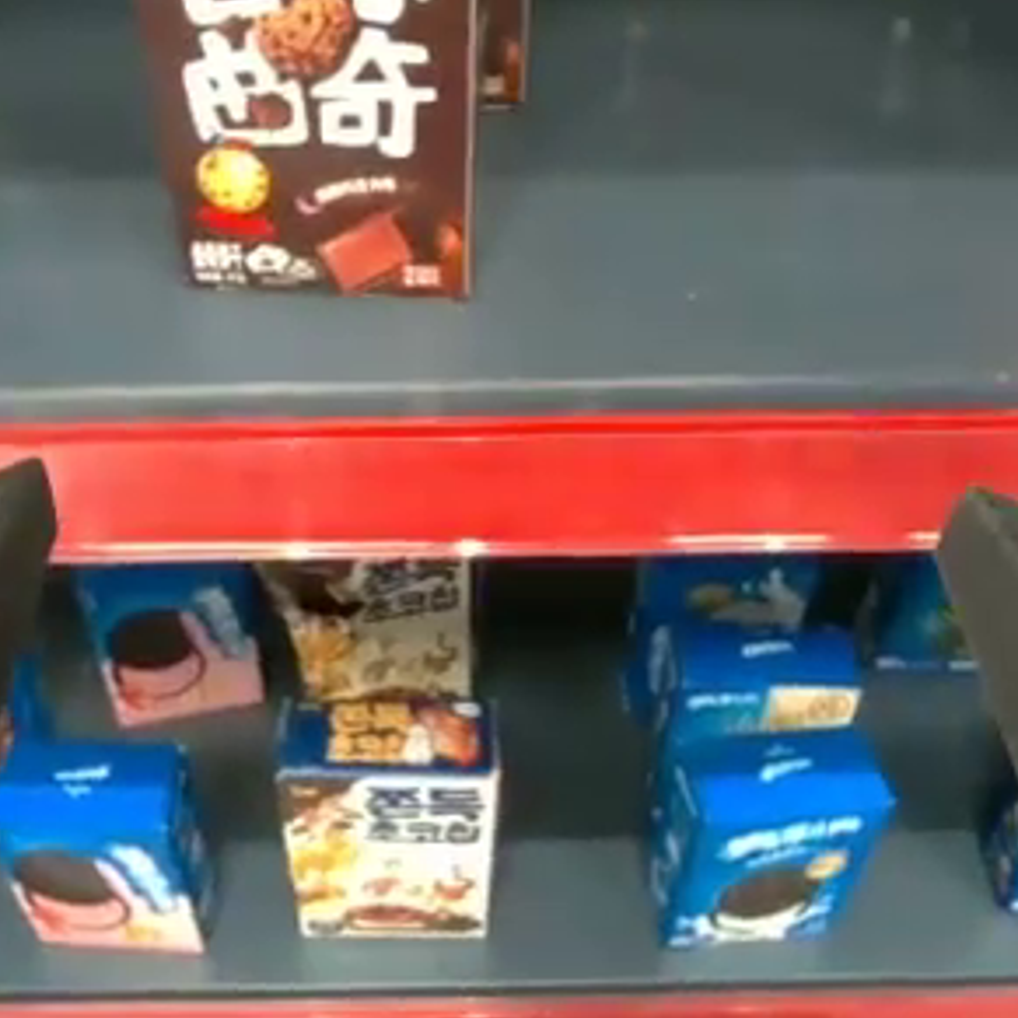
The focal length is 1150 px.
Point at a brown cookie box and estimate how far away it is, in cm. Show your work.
Position in the image: (309, 33)
Edges: (155, 115), (474, 115)
Size in the image = 474 - 155 = 319 px
Physical size ≈ 9.0 cm
Distance from the camera = focal length * physical size / size in the image = 1150 * 9.0 / 319 = 32.4 cm
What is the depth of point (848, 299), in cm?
36.3
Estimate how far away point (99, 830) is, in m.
0.595
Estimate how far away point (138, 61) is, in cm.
48.5
